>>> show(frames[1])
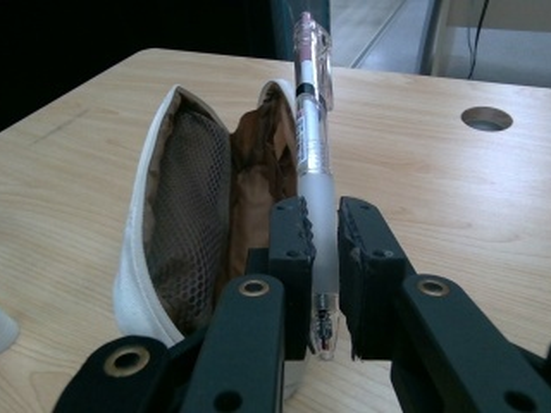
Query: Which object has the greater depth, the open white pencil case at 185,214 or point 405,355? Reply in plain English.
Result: The open white pencil case at 185,214 is further away.
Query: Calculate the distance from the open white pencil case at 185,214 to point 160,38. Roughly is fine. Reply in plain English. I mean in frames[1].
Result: Close to 1124 mm.
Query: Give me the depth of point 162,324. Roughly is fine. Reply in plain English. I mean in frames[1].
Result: Around 148 mm.
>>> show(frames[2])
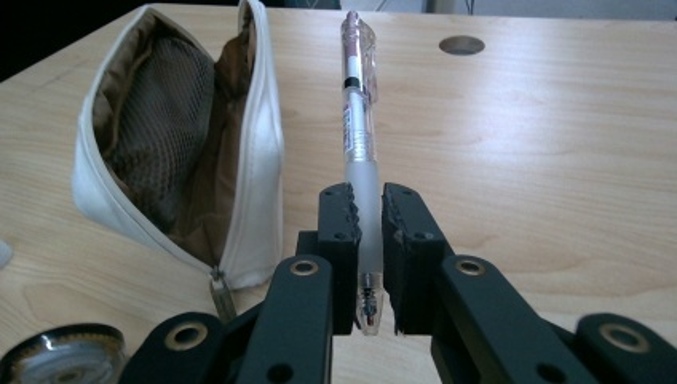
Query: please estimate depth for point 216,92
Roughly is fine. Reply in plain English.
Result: Roughly 312 mm.
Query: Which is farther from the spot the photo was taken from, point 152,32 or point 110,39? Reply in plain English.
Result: Looks like point 110,39.
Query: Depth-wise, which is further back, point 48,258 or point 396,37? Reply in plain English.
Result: Point 396,37 is the farther one.
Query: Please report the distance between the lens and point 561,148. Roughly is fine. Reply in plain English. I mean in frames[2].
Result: It's about 267 mm away.
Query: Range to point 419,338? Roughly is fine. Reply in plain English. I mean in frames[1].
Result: Estimated at 62 mm.
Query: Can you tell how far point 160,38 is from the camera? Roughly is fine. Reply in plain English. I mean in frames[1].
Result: The camera is 1164 mm from point 160,38.
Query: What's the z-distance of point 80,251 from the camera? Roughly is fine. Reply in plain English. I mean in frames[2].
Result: Point 80,251 sits about 245 mm away.
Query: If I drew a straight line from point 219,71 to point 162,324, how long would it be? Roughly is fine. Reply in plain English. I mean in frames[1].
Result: Roughly 470 mm in a straight line.
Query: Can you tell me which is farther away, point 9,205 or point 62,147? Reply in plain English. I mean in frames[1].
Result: The farther one is point 62,147.
